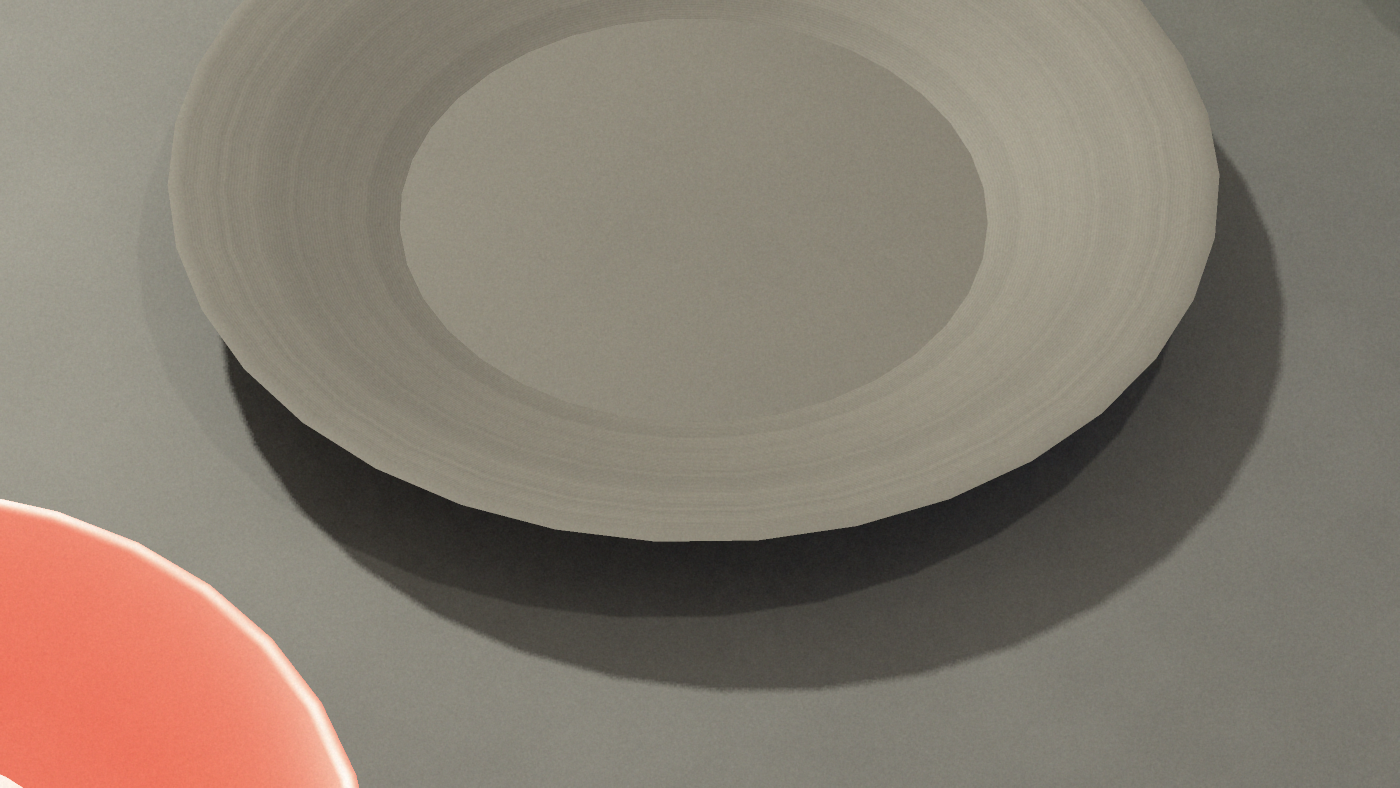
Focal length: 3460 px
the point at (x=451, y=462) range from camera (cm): 62.5
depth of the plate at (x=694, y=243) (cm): 68.4
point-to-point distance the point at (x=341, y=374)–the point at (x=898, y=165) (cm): 12.8
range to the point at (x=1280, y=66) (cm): 72.8
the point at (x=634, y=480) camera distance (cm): 62.7
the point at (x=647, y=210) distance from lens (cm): 69.0
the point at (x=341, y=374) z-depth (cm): 64.3
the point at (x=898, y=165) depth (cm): 70.0
